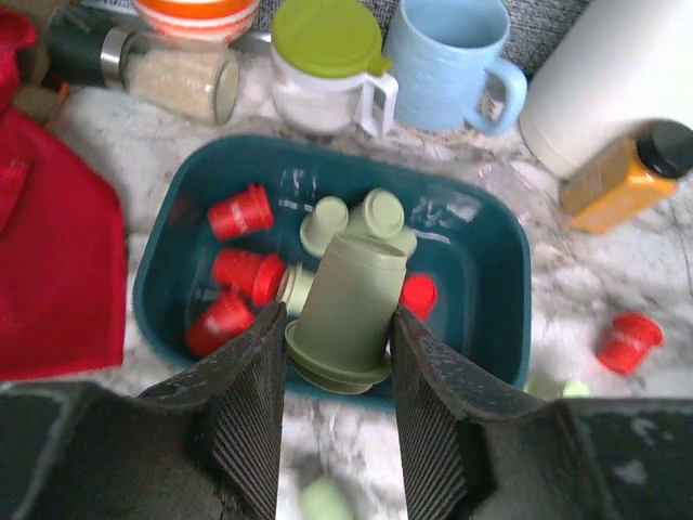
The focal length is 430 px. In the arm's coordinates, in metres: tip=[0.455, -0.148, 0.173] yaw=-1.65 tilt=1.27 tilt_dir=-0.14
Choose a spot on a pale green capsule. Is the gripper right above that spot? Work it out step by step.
Pale green capsule: at (347, 302)
Spot straight below the gripper: (328, 312)
Offset right in the image ≈ 0.004 m
Offset up in the image ≈ -0.002 m
Image right, in the arm's axes = (cos(yaw), sin(yaw)) = (cos(-1.65), sin(-1.65)) = (-0.079, -0.997)
Image up, in the arm's axes = (-sin(yaw), cos(yaw)) = (0.997, -0.079)
Move = offset right × image right + offset up × image up = 0.004 × (-0.079, -0.997) + (-0.002) × (0.997, -0.079) = (-0.002, -0.004) m
Target = tip + move = (0.455, -0.148) + (-0.002, -0.004) = (0.453, -0.152) m
Distance to move = √((-0.002)² + (-0.004)²) = 0.004 m
Lined up (within 0.02 m)? 0.004 < 0.02, so yes
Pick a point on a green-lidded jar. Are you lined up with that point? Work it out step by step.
Green-lidded jar: at (326, 55)
Spot straight below the gripper: (328, 312)
Offset right in the image ≈ 0.006 m
Offset up in the image ≈ 0.215 m
Image right, in the arm's axes = (cos(yaw), sin(yaw)) = (cos(-1.65), sin(-1.65)) = (-0.079, -0.997)
Image up, in the arm's axes = (-sin(yaw), cos(yaw)) = (0.997, -0.079)
Move = offset right × image right + offset up × image up = 0.006 × (-0.079, -0.997) + 0.215 × (0.997, -0.079) = (0.214, -0.023) m
Target = tip + move = (0.455, -0.148) + (0.214, -0.023) = (0.669, -0.171) m
Distance to move = √(0.214² + (-0.023)²) = 0.215 m
Lined up (within 0.02 m)? 0.215 ≥ 0.02, so no
